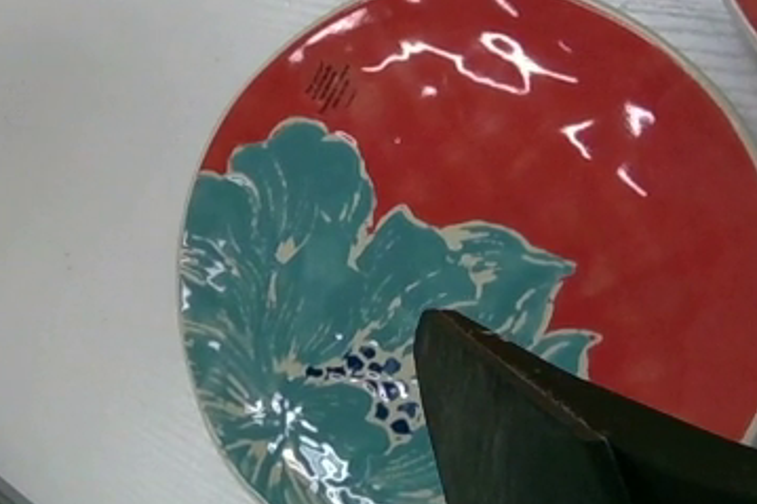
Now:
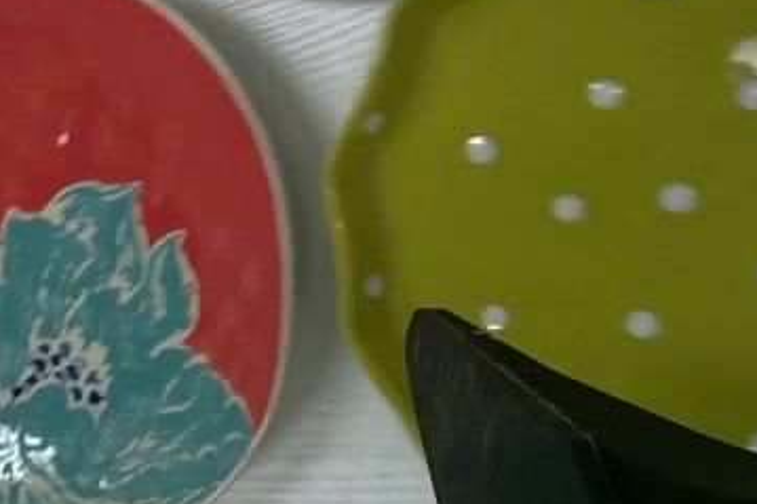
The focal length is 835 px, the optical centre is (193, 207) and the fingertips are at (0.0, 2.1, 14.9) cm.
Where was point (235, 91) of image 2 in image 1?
out of view
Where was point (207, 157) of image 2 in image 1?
[682, 289]
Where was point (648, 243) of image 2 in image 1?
out of view
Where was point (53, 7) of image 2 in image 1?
[583, 50]
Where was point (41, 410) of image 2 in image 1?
[333, 403]
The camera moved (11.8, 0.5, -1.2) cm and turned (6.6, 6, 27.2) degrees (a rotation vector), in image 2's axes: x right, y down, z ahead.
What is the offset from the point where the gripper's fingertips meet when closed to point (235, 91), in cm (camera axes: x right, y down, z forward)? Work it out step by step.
Same point in image 1: out of view, so can't triangulate
Depth ≈ 25.1 cm
Right of the camera = (x − centre x) × depth ÷ focal length = (235 − 193) × 25.1 ÷ 835 = 1.3 cm
Down from the camera = (y − centre y) × depth ÷ focal length = (91 − 207) × 25.1 ÷ 835 = -3.5 cm
Offset = (right, down, depth) − fingertips = (1.3, -3.5, 25.1) − (0.0, 2.1, 14.9) = (1.3, -5.6, 10.2) cm
Between the fingers? no
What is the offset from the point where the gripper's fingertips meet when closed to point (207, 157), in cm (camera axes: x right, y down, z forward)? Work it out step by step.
Same point in image 1: (682, 289)
Lens distortion: small
With the camera's turn undone = (682, 289) rotated by (-6.6, -6, -27.2) degrees = (581, 174)
Shift in x = 581 − 207 = 374 px
Pixels from centre = 581 − 193 = 388 px
Depth = (focal length × move right − pixels from centre × move ahead) ÷ shift = (835 × 11.8 − 388 × (-1.2)) ÷ 374 = (9853 − (-465.6)) ÷ 374 = 10318.6 ÷ 374 = 27.6 cm
Right of the camera = (x − centre x) × depth ÷ focal length = (207 − 193) × 27.6 ÷ 835 = 0.5 cm
Down from the camera = (y − centre y) × depth ÷ focal length = (157 − 207) × 27.6 ÷ 835 = -1.7 cm
Offset = (right, down, depth) − fingertips = (0.5, -1.7, 27.6) − (0.0, 2.1, 14.9) = (0.5, -3.8, 12.7) cm
Between the fingers? no
